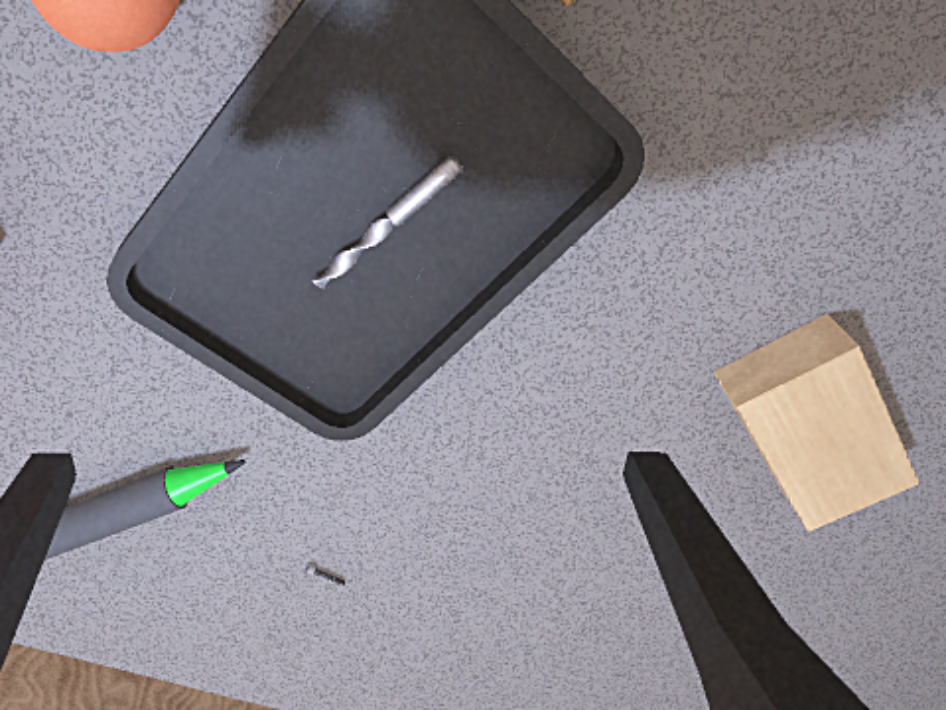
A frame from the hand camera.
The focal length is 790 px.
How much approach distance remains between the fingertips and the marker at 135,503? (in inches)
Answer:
4.6 in more.
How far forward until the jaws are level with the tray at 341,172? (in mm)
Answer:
129 mm in the pointing direction.
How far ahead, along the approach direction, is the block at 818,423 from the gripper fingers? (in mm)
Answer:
112 mm.
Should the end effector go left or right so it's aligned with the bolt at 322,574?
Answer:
Easy: left.
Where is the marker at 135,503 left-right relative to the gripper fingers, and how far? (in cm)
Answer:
It comes to 8.7 cm to the left.
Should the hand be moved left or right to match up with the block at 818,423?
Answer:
Right, as far as I can tell.
